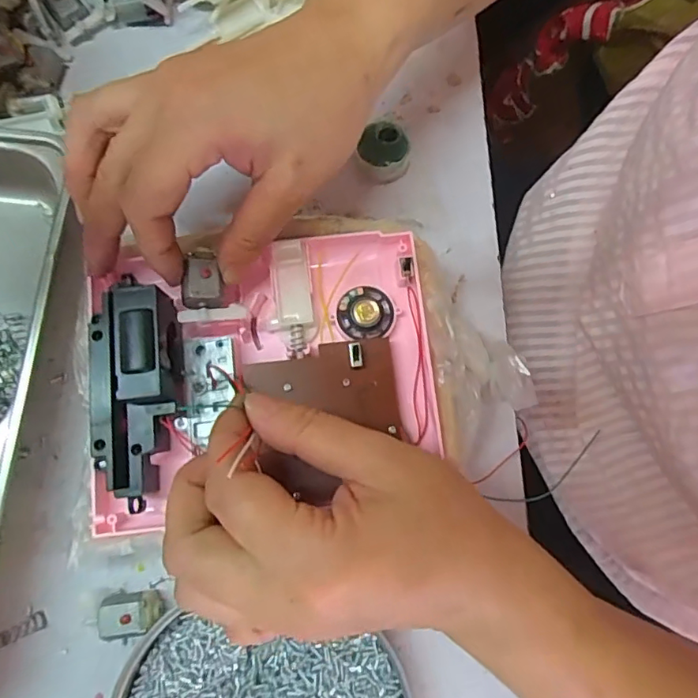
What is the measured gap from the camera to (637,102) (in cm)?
30.6

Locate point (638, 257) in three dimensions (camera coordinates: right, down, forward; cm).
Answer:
(12.9, -4.1, 23.7)

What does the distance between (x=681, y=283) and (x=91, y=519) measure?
0.894 feet

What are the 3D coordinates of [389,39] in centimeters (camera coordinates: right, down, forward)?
(1.7, -12.7, 21.7)

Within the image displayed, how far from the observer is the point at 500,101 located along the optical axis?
728 millimetres

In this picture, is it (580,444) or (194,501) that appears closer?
(194,501)

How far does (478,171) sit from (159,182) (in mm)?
198

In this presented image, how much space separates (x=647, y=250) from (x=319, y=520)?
0.587 ft

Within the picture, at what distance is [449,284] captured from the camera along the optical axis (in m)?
0.311

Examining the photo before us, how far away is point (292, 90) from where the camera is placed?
0.199 m

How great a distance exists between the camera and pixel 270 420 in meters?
0.203

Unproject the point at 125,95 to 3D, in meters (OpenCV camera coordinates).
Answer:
(-0.094, -0.107, 0.225)

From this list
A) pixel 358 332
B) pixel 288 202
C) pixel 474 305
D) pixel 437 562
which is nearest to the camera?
pixel 437 562

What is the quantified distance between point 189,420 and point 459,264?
175mm

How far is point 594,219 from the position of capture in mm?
320

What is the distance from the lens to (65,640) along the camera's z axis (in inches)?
10.30

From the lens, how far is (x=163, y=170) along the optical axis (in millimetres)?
201

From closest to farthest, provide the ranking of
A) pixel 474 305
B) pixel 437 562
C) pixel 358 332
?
pixel 437 562 → pixel 358 332 → pixel 474 305

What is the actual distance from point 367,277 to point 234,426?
0.117m

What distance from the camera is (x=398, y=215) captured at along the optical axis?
317 mm

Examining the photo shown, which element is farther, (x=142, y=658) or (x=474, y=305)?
(x=474, y=305)

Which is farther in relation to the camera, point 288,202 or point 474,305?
point 474,305

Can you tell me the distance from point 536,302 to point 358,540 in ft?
0.727
